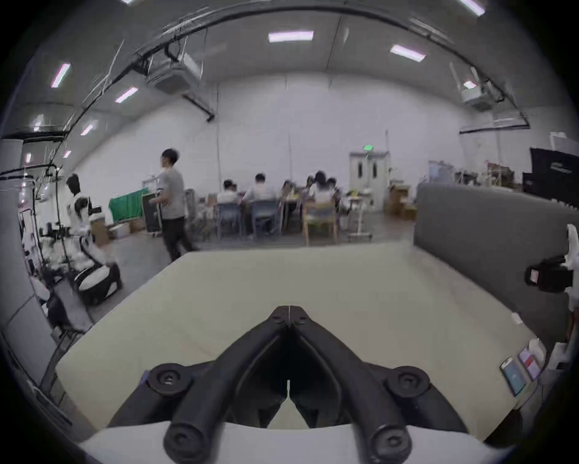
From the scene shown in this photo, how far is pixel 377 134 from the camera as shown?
531.0cm

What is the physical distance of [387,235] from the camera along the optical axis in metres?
3.245

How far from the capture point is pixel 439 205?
0.902m

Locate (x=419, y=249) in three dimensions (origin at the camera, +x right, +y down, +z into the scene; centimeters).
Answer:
(102.3, 13.5, 112.5)

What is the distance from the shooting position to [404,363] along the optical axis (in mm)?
344

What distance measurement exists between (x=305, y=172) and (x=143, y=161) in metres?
7.260

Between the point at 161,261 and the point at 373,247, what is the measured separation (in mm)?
3176

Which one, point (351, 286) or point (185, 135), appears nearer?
point (351, 286)

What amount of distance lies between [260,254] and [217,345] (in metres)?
0.868

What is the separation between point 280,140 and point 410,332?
6.192m

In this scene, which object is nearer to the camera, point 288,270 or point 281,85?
point 288,270

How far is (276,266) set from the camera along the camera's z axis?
1091 millimetres

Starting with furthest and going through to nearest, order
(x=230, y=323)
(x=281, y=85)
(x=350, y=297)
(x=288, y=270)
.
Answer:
(x=281, y=85) > (x=288, y=270) > (x=350, y=297) > (x=230, y=323)

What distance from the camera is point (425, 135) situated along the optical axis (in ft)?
16.802

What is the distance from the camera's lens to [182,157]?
18.643 ft

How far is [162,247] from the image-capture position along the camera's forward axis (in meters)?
3.308

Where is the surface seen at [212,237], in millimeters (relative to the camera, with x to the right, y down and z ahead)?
(-1823, 126, 3900)

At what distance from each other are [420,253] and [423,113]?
7979mm

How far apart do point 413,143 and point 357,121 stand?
252.7cm

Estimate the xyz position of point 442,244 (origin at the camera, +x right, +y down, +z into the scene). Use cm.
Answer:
(103.7, 8.5, 89.0)

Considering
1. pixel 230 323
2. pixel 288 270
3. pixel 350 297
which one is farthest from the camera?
pixel 288 270

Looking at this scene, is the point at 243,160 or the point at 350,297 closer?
the point at 350,297

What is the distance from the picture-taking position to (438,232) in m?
0.931
